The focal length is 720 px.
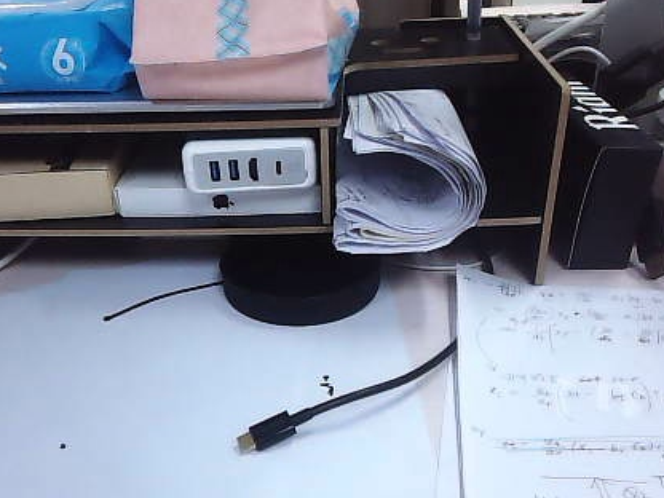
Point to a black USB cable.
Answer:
[348, 398]

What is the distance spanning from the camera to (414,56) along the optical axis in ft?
1.635

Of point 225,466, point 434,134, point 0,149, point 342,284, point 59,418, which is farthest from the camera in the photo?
point 0,149

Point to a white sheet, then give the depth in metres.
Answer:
(86, 446), 0.327 metres

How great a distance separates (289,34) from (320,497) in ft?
0.753

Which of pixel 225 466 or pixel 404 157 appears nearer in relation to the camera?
pixel 225 466

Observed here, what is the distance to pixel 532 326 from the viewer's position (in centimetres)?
40.6

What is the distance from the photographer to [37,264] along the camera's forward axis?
1.591 ft

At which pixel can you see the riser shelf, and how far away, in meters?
(166, 125), 0.402 meters

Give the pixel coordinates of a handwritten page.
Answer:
(628, 446)

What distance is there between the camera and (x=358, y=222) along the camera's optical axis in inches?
15.65

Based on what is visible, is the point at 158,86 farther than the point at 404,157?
No

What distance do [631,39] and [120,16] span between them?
41.3cm

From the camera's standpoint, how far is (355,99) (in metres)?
0.480

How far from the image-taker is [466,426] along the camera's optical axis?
33.4 cm

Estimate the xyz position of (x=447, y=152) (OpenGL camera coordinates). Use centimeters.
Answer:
(5.8, 4.9, -37.4)

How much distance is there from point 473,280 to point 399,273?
4.6 cm

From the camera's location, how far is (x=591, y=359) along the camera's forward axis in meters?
0.378

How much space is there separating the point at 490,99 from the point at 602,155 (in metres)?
0.121

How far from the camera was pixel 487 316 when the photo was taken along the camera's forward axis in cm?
41.4

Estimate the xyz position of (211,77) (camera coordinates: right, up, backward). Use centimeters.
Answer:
(-6.4, 9.1, -38.6)
